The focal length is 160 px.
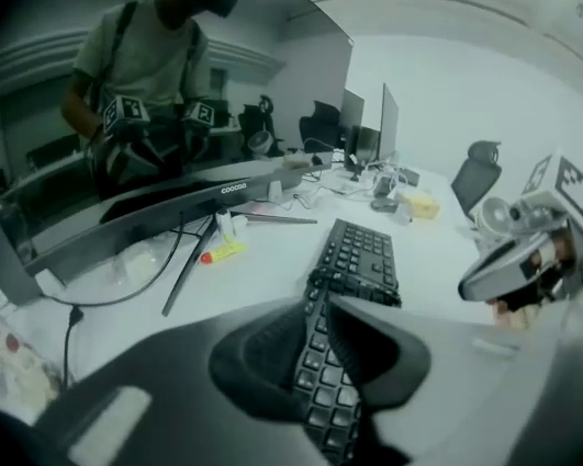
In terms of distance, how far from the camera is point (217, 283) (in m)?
0.236

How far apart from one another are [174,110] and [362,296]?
314mm

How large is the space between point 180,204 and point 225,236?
0.360 feet

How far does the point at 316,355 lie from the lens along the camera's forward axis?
138mm

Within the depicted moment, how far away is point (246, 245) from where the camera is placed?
308 mm

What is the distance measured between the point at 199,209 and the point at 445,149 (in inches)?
95.45

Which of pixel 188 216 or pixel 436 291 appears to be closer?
pixel 436 291

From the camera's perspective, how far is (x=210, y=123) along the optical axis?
0.176 meters

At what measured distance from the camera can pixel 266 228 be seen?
354 millimetres

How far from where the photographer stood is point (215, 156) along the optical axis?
207 millimetres

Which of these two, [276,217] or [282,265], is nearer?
[282,265]

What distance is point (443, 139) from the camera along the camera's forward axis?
1295mm

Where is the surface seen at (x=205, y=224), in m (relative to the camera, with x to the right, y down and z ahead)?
(-0.184, -0.016, 0.341)

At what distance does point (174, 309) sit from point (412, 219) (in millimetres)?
534

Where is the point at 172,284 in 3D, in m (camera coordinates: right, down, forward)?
(-0.176, 0.078, 0.221)

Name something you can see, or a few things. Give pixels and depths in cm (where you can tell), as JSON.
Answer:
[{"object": "dark monitor", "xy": [232, 123], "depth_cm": 19.6}, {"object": "person", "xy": [143, 57]}]

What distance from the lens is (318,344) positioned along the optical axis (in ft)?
0.482

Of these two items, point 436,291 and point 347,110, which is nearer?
point 436,291
